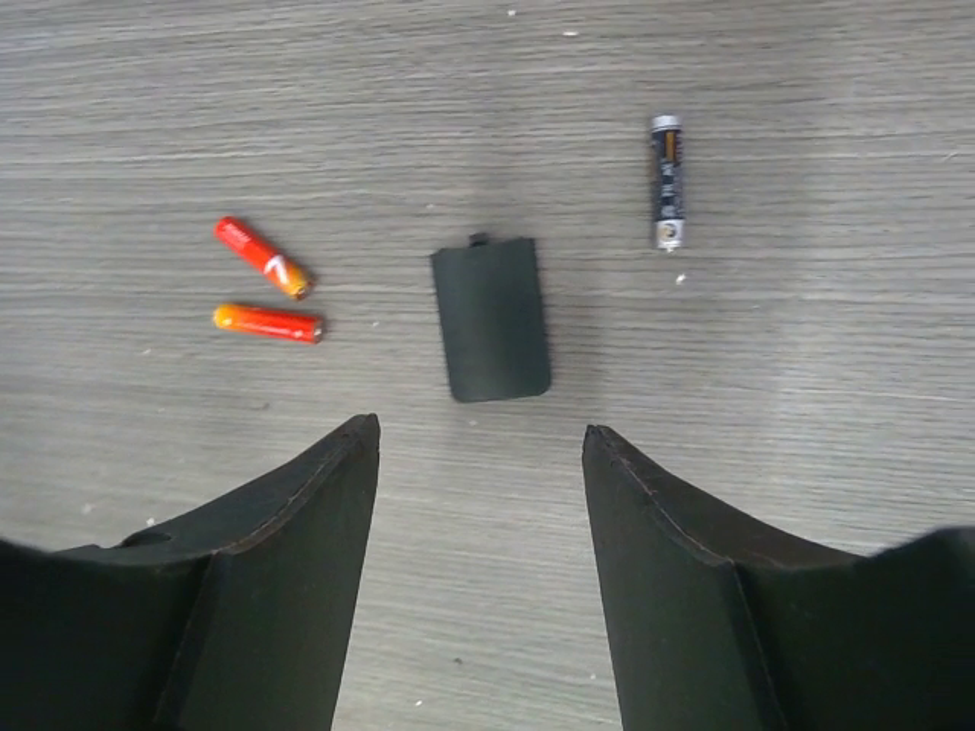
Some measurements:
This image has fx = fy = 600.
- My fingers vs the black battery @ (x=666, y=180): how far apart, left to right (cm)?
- right 5.9 centimetres
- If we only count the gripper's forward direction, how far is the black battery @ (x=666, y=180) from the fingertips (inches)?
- approximately 3.4 inches
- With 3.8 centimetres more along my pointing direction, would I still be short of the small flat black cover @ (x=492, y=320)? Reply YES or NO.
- YES
